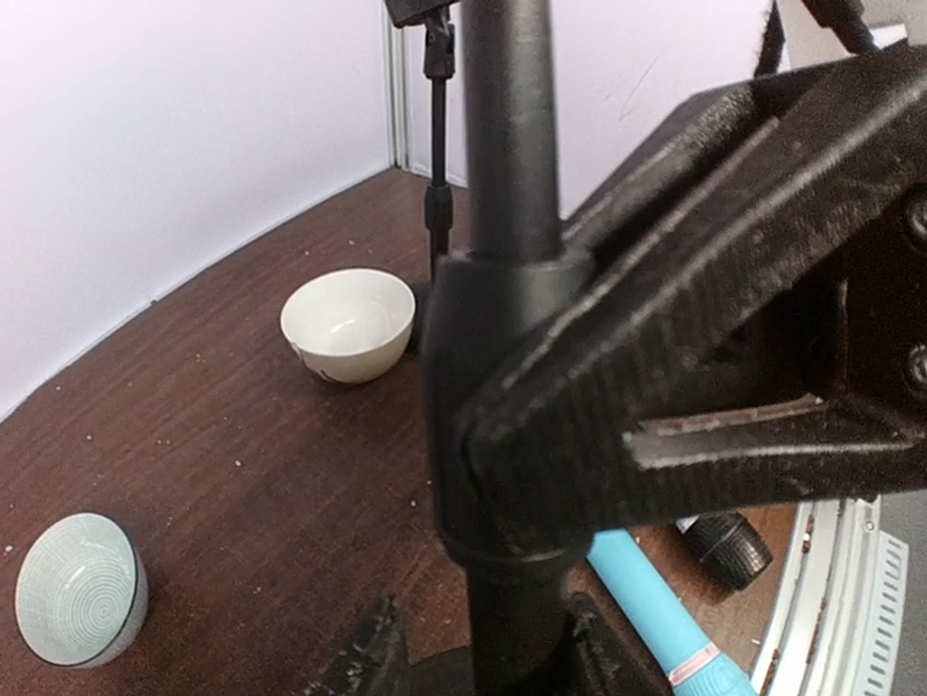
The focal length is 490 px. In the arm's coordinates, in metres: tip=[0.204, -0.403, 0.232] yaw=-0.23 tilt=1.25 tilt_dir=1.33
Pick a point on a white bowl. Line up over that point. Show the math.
White bowl: pixel (345, 322)
Where the gripper would land: (481, 615)
Error right in the picture ~ -0.125 m
Error up in the picture ~ 0.325 m
Picture right, in the arm's axes = (cos(yaw), sin(yaw)) = (cos(-0.23), sin(-0.23)) = (0.974, -0.228)
Picture up, in the arm's axes = (-sin(yaw), cos(yaw)) = (0.228, 0.974)
Move = error right * picture right + error up * picture up = -0.125 * (0.974, -0.228) + 0.325 * (0.228, 0.974) = (-0.048, 0.345) m
Target = tip + move = (0.204, -0.403) + (-0.048, 0.345) = (0.156, -0.058) m
Length of the move = sqrt((-0.048)**2 + 0.345**2) = 0.348 m
Already lined up (within 0.02 m)? 0.348 >= 0.02, so no
